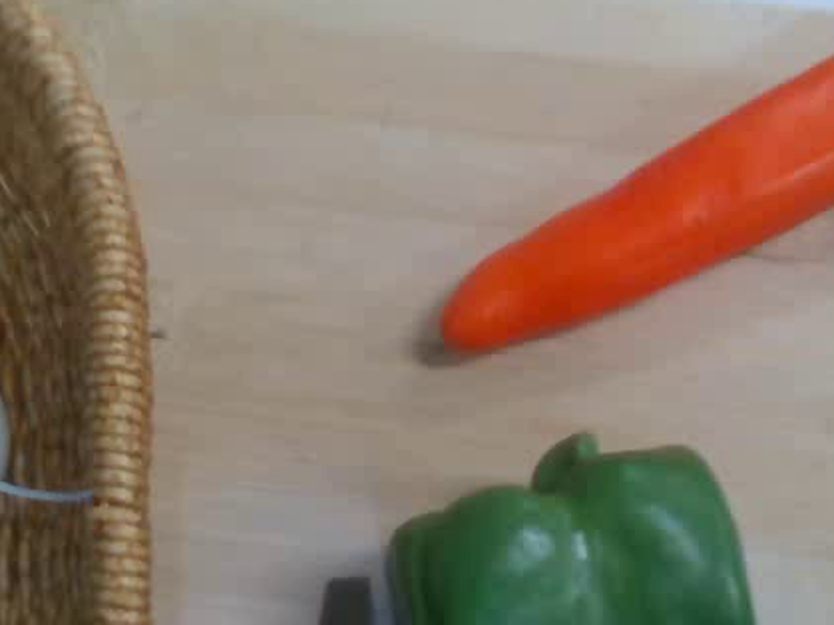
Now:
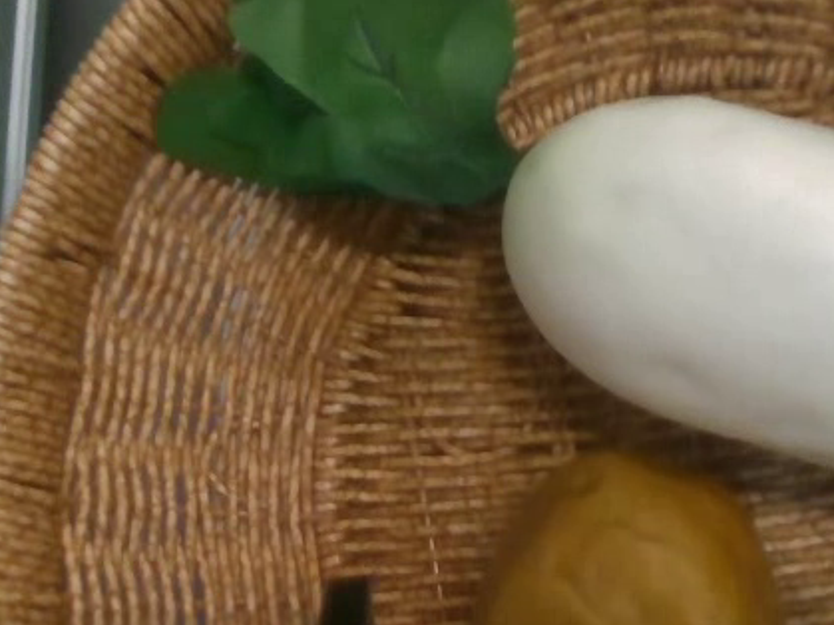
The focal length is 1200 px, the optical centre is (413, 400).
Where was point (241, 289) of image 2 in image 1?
out of view
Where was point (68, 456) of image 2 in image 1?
out of view
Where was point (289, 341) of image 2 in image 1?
out of view
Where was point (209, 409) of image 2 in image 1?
out of view
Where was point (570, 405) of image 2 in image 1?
out of view
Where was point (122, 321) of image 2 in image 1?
out of view
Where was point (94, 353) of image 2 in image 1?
out of view
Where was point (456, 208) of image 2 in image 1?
out of view
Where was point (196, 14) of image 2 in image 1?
out of view
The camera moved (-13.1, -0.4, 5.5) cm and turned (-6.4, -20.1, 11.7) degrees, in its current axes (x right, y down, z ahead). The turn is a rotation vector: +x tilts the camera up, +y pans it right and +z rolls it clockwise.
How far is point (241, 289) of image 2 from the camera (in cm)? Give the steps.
Same point in image 1: out of view, so can't triangulate
Depth ≈ 27.5 cm
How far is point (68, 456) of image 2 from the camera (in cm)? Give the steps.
Same point in image 1: out of view, so can't triangulate
Depth ≈ 25.5 cm
